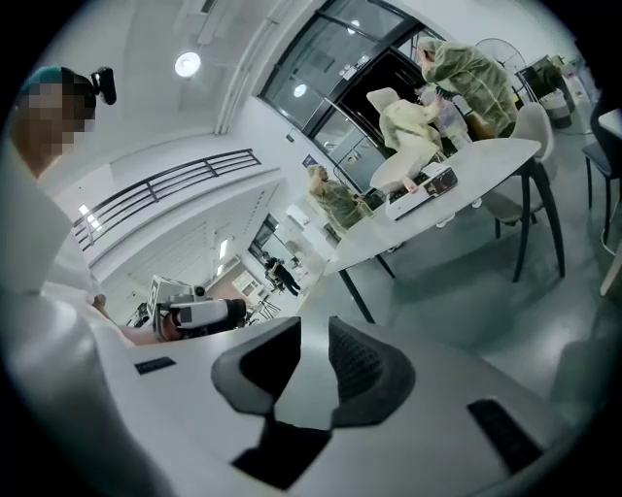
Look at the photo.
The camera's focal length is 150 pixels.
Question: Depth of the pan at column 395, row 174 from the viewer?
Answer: 26.5 inches.

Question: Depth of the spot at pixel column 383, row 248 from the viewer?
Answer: 21.6 inches.

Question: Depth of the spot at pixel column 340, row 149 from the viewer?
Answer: 107.8 inches.

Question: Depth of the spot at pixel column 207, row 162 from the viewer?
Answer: 95.6 inches.

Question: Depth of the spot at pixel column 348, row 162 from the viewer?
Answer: 109.8 inches.

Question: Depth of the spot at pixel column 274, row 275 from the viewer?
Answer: 149.1 inches.

